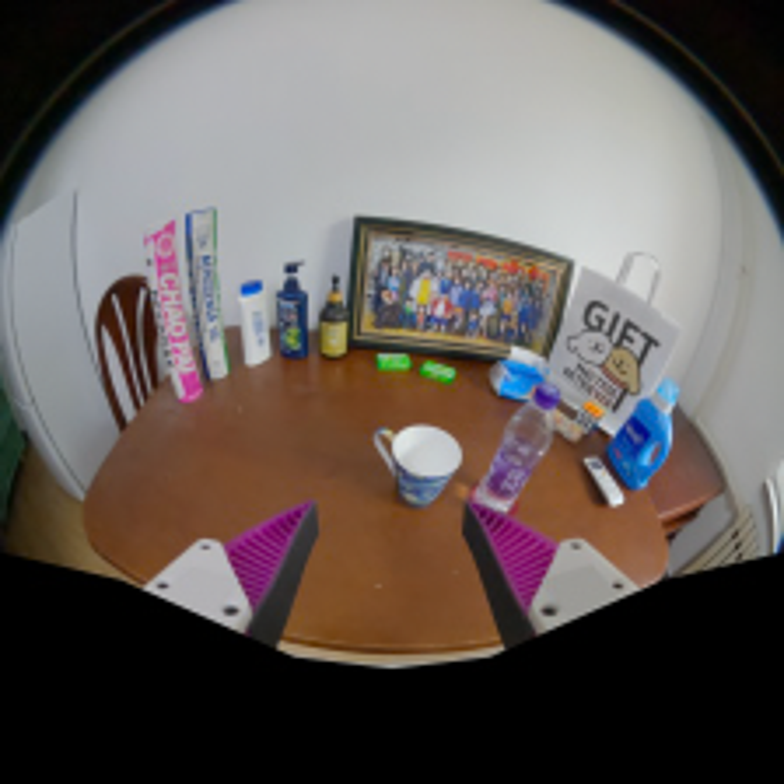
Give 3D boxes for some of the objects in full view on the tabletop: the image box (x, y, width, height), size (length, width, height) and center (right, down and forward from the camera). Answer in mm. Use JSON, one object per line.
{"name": "blue and white cup", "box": [374, 424, 88, 84], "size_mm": [156, 102, 110], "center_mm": [15, 105, 448]}

